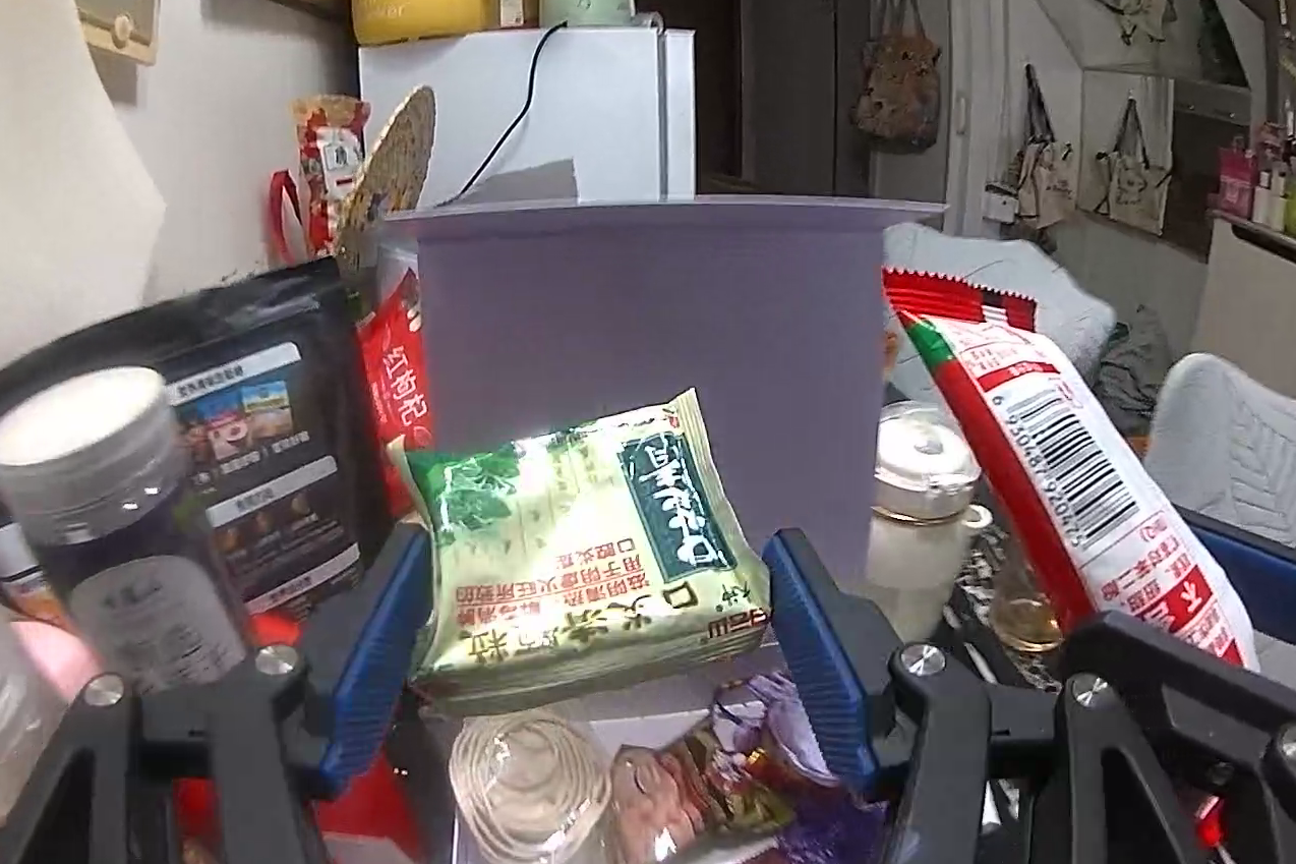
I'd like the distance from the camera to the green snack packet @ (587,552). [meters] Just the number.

0.112

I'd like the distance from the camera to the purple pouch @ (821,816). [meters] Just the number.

0.236

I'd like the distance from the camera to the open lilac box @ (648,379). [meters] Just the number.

0.284

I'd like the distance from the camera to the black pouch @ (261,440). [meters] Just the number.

0.246

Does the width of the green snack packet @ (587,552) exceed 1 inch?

yes

